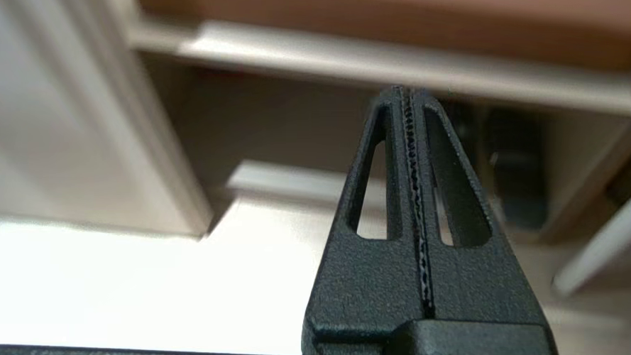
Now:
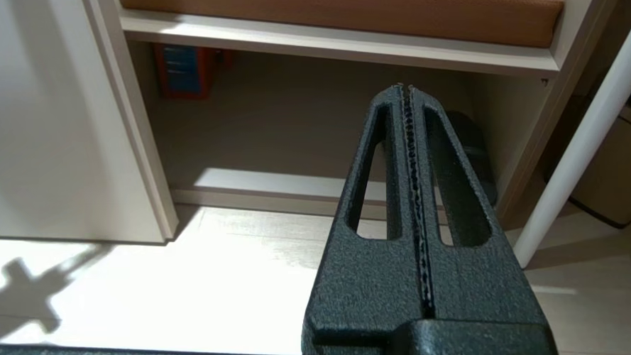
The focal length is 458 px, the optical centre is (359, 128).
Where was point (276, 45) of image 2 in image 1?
[305, 65]
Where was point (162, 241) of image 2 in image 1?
[197, 233]
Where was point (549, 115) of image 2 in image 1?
[619, 151]
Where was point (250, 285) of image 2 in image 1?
[282, 288]
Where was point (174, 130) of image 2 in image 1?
[210, 116]
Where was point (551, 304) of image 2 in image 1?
[598, 331]
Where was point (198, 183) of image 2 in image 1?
[231, 180]
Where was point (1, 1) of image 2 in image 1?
[5, 34]
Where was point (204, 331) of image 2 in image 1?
[236, 334]
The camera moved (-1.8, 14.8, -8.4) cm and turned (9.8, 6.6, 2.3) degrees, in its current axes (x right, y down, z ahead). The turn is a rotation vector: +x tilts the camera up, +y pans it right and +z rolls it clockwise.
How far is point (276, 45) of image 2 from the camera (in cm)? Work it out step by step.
Match in image 1: (305, 65)
Lens distortion: small
Corrected for the turn = (305, 65) rotated by (-9.8, -6.6, -2.3) degrees = (250, 147)
Shift in y = 147 - 45 = 102 px
Pixels from centre = 147 - 128 = 19 px
Depth = (focal length · move down - pixels from centre · move ahead) / shift = (458 · 14.8 - 19 · (-8.4)) / 102 = (6778.4 - (-159.6)) / 102 = 6938 / 102 = 68.0 cm
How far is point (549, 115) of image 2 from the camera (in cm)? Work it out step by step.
Match in image 1: (619, 151)
Lens distortion: small
Corrected for the turn = (619, 151) rotated by (-9.8, -6.6, -2.3) degrees = (560, 218)
Shift in y = 218 - 115 = 103 px
Pixels from centre = 218 - 128 = 90 px
Depth = (focal length · move down - pixels from centre · move ahead) / shift = (458 · 14.8 - 90 · (-8.4)) / 103 = (6778.4 - (-756)) / 103 = 7534.4 / 103 = 73.1 cm
